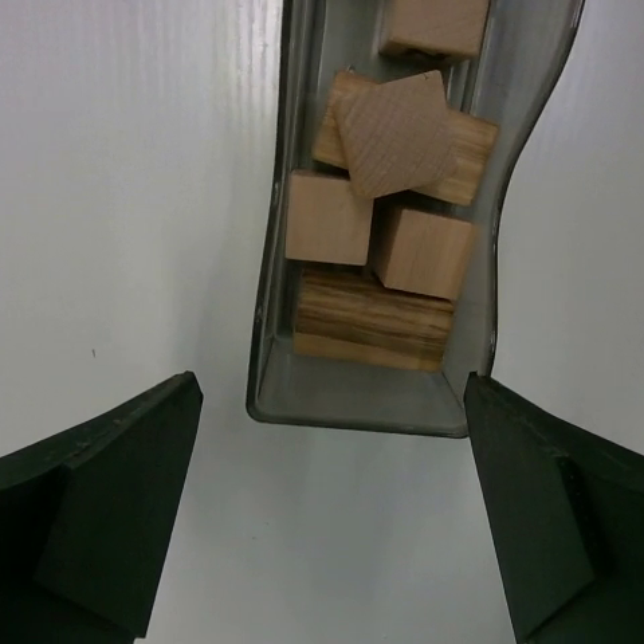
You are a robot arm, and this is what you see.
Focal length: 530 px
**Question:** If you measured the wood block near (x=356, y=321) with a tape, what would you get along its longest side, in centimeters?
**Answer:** Somewhere around 6.0 centimeters.

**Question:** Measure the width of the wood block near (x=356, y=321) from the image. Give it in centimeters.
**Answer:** 3.2 centimeters

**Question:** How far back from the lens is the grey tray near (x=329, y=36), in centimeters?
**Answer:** 19.5 centimeters or so.

